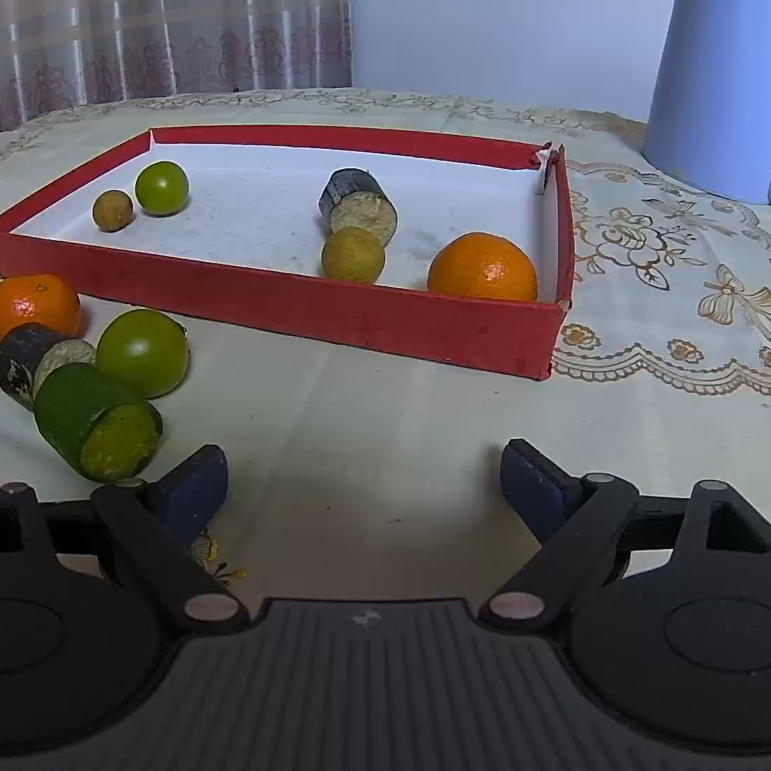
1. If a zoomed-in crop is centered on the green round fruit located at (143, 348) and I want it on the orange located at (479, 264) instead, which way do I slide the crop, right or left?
right
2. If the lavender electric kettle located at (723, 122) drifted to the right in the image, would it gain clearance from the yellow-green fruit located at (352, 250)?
yes
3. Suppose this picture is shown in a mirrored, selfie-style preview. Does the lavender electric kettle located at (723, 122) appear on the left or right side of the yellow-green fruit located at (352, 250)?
left
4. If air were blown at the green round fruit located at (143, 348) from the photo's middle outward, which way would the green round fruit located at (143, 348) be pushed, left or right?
left
